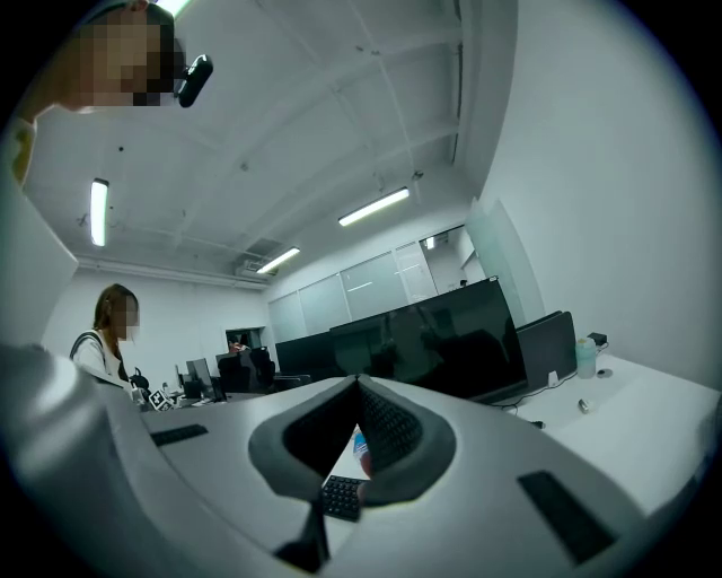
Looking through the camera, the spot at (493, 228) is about 186 centimeters away.
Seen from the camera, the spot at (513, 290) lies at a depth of 175 centimeters.
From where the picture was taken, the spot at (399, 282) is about 294 centimeters away.
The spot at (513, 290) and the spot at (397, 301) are 177 centimeters apart.
